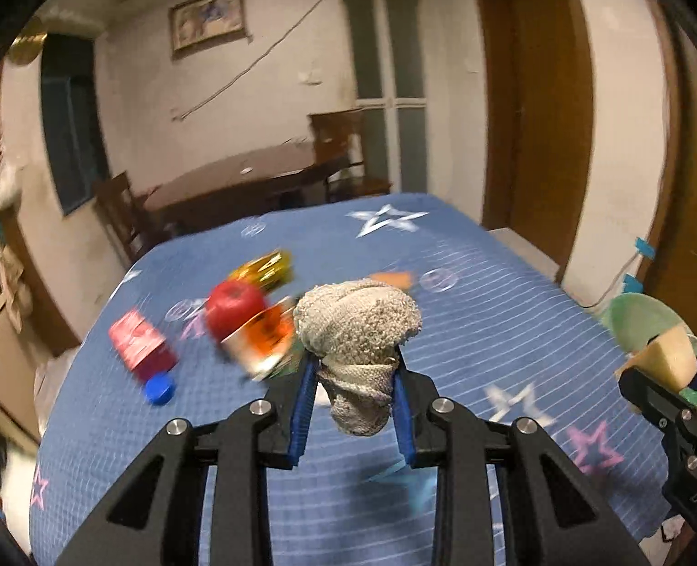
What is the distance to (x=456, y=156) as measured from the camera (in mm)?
2182

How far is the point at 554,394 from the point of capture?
0.19 meters

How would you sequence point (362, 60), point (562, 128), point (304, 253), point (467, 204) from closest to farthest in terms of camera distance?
point (304, 253), point (562, 128), point (362, 60), point (467, 204)

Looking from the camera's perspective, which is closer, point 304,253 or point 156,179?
point 304,253

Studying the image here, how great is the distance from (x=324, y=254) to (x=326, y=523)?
374 mm

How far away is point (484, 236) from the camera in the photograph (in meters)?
0.45

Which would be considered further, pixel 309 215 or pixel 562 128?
pixel 562 128

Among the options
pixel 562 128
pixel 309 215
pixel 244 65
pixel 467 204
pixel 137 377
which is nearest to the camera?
pixel 137 377

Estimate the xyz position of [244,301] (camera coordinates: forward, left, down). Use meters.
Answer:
(0.275, 0.107, 0.019)

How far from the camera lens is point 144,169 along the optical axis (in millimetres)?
1728

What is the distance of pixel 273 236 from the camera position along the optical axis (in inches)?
20.65

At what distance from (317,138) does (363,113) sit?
472 millimetres

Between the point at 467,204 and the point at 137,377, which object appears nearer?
the point at 137,377

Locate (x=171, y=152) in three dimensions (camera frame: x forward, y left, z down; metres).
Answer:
(1.736, 1.416, -1.049)

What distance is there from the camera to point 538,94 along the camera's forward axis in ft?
4.13

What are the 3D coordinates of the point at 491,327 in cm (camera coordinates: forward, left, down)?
(27.7, -15.6, 4.9)

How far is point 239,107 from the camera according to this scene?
5.595ft

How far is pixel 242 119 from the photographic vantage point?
1.77 metres

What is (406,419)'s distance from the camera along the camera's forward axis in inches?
2.86

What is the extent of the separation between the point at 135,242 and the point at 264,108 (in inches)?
53.94

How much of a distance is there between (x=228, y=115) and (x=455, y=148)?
6.279 ft

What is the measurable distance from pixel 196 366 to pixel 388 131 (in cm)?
240.8

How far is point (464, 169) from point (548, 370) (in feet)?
7.68
